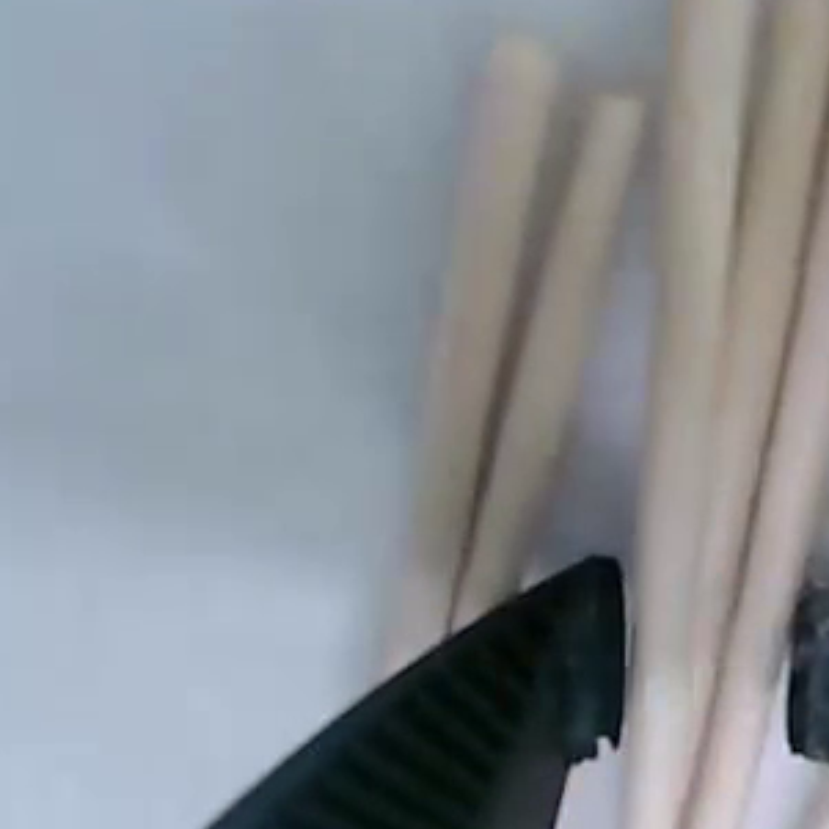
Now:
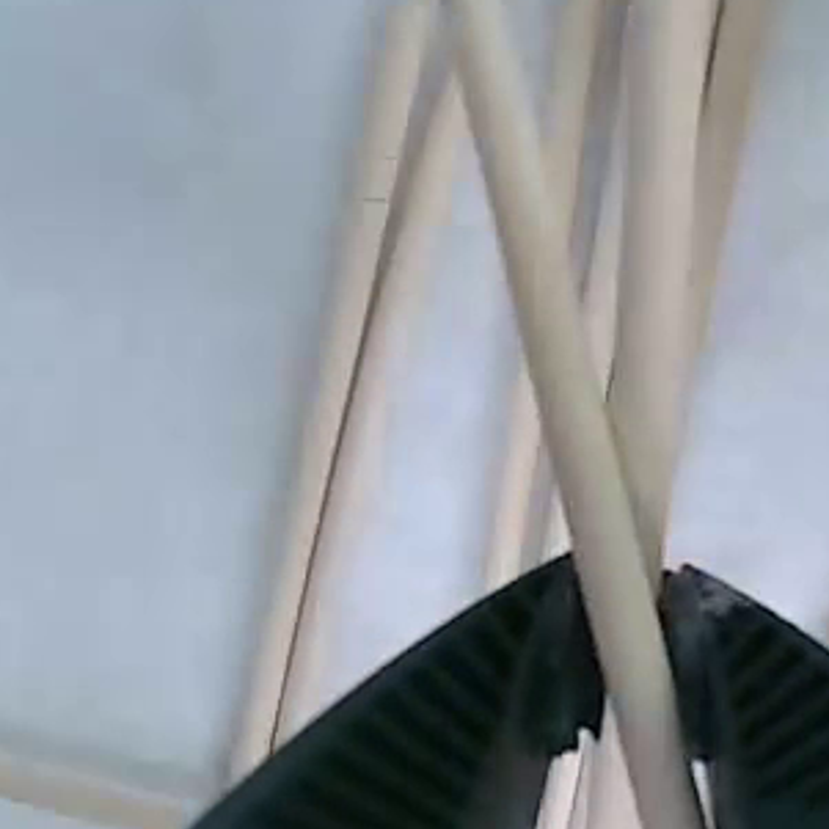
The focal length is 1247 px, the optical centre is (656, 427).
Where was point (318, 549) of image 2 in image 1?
hidden
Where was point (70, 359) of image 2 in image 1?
[55, 552]
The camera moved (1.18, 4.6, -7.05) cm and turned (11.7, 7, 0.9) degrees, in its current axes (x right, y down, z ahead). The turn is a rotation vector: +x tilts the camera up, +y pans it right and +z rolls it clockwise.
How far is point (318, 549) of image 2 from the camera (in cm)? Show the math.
Match in image 1: hidden, so can't triangulate
Depth ≈ 19.1 cm
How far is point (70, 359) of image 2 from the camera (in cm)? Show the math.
Match in image 1: (55, 552)
Lens distortion: small
With the camera's turn undone = (55, 552) rotated by (-11.7, -7, -0.9) degrees = (-175, 850)
Disparity in y = 850 - 359 = 491 px
Pixels from centre = 850 - 427 = 423 px
Depth = (focal length · move down - pixels from centre · move ahead) / disparity = (1247 · 4.6 - 423 · (-7.05)) / 491 = (5736.2 - (-2982.15)) / 491 = 8718.35 / 491 = 17.8 cm
